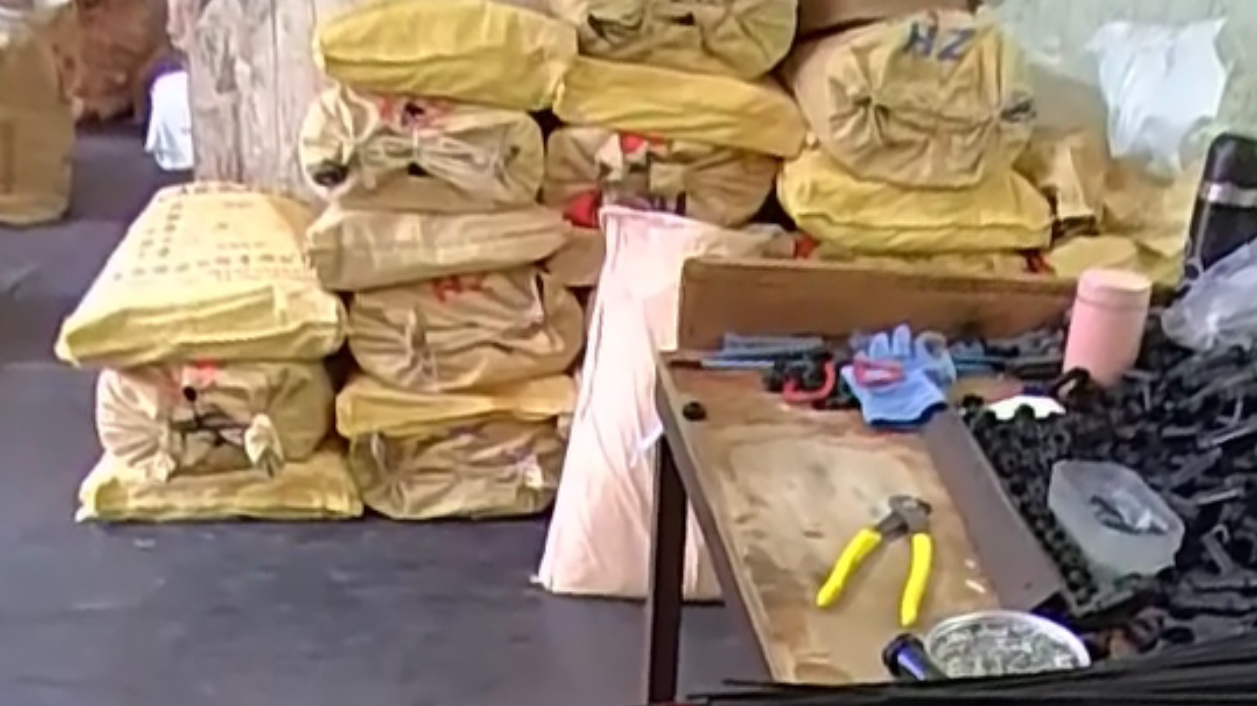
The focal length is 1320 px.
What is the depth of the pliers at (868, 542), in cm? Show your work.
Edge pixels: (931, 507), (897, 622)
Actual size across the line of sight ≈ 7.9 cm
Size in pixels = √((931 − 897)² + (622 − 507)²) = 120 px
Distance = focal length × actual size ÷ size in pixels = 1320 × 7.9 ÷ 120 = 86.9 cm
